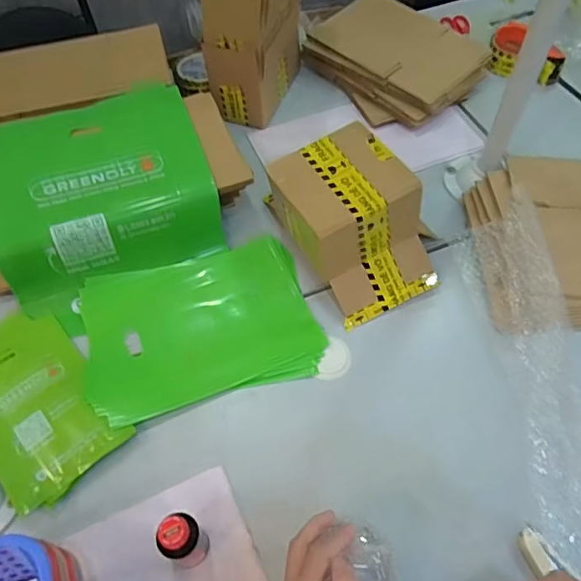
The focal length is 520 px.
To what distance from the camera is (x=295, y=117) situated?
101.3cm

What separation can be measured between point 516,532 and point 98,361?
0.551 metres

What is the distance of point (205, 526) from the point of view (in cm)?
58.7

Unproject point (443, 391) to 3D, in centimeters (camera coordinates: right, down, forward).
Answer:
(19.4, 12.8, 66.1)

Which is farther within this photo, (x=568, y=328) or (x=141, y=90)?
(x=141, y=90)

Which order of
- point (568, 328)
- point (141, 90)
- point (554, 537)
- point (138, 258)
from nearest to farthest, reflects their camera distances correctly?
point (554, 537)
point (568, 328)
point (138, 258)
point (141, 90)

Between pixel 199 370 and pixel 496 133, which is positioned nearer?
pixel 199 370

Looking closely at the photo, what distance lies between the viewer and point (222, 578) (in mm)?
564

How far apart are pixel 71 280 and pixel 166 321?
5.71 inches

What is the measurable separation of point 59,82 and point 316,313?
0.659 meters

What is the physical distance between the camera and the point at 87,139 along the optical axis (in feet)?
2.541

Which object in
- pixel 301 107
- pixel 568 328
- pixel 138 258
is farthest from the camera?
pixel 301 107

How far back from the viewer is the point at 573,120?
38.88 inches

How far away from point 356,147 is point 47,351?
50.0 centimetres

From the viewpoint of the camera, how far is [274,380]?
0.680 meters

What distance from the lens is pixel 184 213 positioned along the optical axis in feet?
2.416

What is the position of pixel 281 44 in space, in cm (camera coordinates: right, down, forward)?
(-1.5, -42.9, 90.6)

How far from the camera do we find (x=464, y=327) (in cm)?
70.8

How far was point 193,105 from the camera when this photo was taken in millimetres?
816

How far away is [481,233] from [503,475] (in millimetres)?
354

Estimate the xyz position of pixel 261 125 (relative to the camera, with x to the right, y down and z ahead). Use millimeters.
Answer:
(-52, -301, 950)

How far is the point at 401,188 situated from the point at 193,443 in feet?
1.377

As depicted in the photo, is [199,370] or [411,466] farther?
[199,370]
